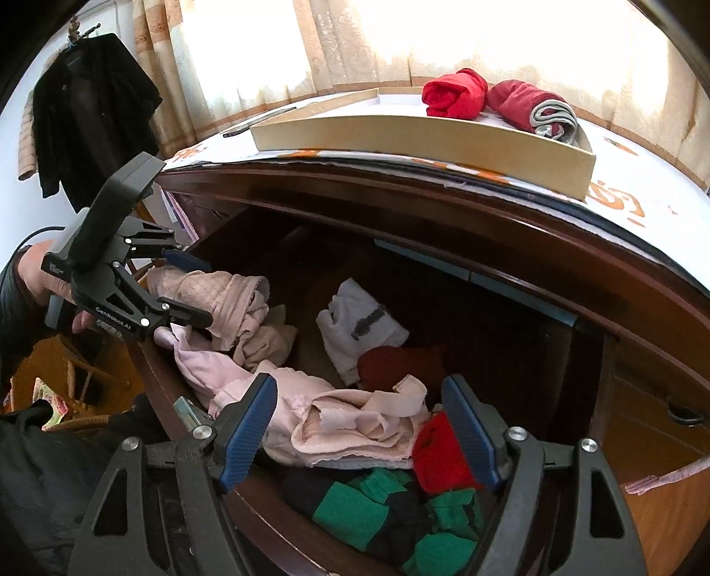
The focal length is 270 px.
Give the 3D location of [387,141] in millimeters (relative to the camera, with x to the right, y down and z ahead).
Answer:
(20, -113, 162)

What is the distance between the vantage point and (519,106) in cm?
17.7

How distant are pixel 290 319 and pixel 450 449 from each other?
20.1 cm

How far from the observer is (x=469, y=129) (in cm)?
12.4

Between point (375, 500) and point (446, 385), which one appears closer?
point (446, 385)

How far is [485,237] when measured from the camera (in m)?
0.134

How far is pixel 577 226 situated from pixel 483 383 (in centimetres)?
15.1

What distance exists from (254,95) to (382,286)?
963mm

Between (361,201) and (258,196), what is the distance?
13.2cm

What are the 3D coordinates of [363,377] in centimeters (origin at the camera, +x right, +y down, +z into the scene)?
(0.4, 5.2, 19.3)

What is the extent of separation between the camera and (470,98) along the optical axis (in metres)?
0.181

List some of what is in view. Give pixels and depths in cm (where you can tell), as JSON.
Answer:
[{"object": "cardboard tray", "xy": [400, 133], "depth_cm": 15.2}, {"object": "black jacket", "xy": [89, 111]}, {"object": "dark wooden drawer", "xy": [151, 377], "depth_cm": 16.0}, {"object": "dark red roll", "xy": [528, 107], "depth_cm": 16.7}, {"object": "white-grey cloth", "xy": [360, 324], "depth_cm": 22.3}]

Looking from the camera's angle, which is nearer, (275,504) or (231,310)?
(275,504)

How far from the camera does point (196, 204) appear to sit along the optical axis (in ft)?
1.631

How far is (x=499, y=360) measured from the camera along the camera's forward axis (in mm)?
218

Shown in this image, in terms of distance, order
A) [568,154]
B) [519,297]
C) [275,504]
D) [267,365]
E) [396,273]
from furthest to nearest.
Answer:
[396,273] > [519,297] > [267,365] > [275,504] > [568,154]

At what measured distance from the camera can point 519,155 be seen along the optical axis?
0.381 feet

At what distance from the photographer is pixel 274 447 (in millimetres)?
160
